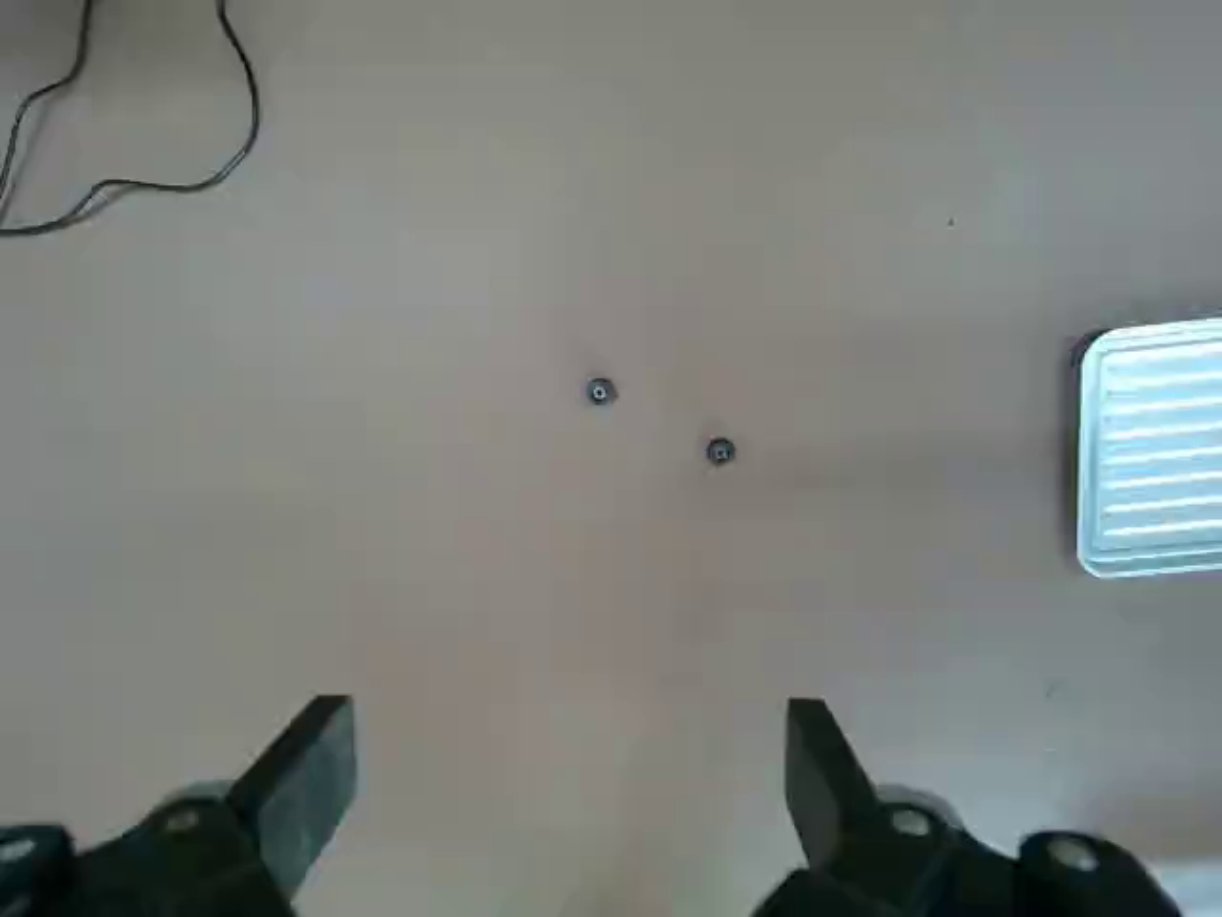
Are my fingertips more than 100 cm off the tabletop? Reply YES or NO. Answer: NO
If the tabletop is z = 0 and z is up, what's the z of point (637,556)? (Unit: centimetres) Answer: 0.0 cm
